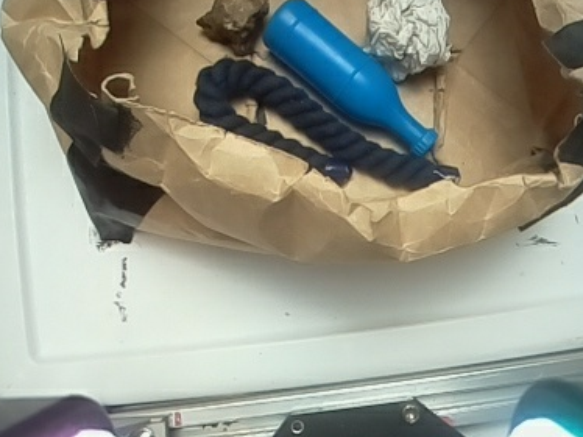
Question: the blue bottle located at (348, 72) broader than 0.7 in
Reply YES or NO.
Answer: YES.

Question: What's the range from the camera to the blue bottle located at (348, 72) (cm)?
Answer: It's about 27.7 cm away.

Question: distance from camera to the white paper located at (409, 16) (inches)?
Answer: Roughly 10.6 in.

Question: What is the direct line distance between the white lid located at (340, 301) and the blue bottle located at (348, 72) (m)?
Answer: I get 0.127 m.

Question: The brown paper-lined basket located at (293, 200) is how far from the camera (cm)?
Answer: Roughly 18.6 cm from the viewpoint.

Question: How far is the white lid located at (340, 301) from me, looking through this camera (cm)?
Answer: Roughly 29.3 cm.

